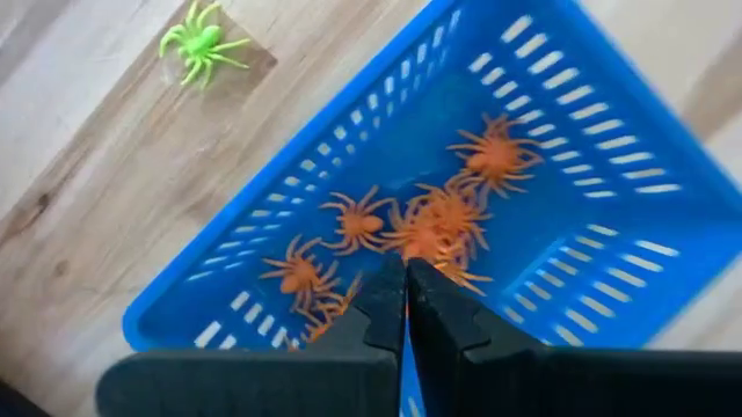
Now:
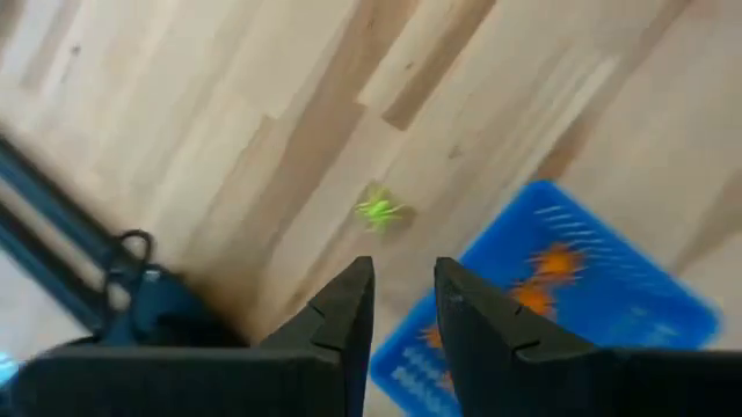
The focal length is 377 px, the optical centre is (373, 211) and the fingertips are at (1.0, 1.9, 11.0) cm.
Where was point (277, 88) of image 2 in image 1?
out of view
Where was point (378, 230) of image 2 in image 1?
[199, 83]
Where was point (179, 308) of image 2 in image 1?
out of view
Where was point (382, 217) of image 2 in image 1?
[207, 57]
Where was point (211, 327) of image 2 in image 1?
out of view
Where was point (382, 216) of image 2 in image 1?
[207, 55]
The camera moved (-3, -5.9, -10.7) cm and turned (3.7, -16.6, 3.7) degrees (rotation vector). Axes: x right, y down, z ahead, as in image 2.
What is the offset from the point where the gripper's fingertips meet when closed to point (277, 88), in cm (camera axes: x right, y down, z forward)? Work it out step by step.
Match in image 1: out of view, so can't triangulate
Estimated depth ≈ 29.2 cm
Right of the camera = (x - centre x) · depth / focal length = (277 - 373) · 29.2 / 377 = -7.4 cm
Down from the camera = (y - centre y) · depth / focal length = (88 - 211) · 29.2 / 377 = -9.5 cm
Offset = (right, down, depth) - fingertips = (-7.4, -9.5, 29.2) - (1.0, 1.9, 11.0) = (-8.4, -11.4, 18.2) cm
Between the fingers? no
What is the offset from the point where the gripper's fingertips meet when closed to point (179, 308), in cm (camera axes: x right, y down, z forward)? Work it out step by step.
Match in image 1: out of view, so can't triangulate
Estimated depth ≈ 30.0 cm
Right of the camera ≈ -15.6 cm
Down from the camera ≈ 7.8 cm
Offset = (right, down, depth) - fingertips = (-15.6, 7.8, 30.0) - (1.0, 1.9, 11.0) = (-16.6, 5.9, 19.0) cm
Between the fingers? no
